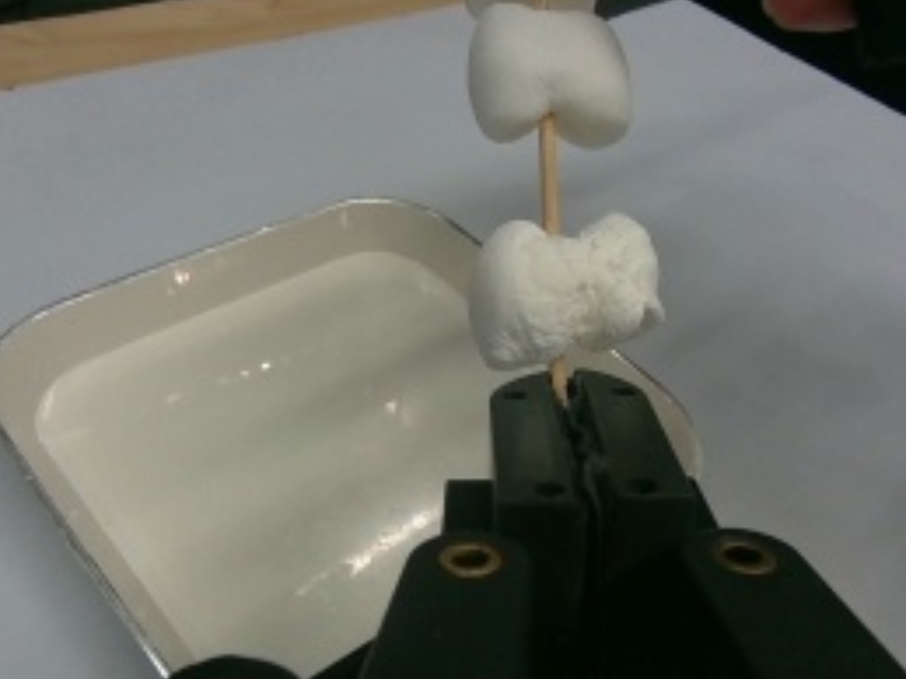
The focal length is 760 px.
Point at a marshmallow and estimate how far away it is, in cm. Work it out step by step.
Position in the image: (547, 68)
Edges: (469, 71), (626, 78)
Size in pixels = sqrt((626 - 469)^2 + (78 - 71)^2) = 157 px
Actual size: about 2.1 cm
Distance = focal length * actual size / size in pixels = 760 * 2.1 / 157 = 10.2 cm
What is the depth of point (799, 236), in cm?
33.1
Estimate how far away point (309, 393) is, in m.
0.222
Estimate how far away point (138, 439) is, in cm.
20.1
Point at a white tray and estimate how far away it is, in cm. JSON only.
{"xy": [236, 404], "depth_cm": 21.4}
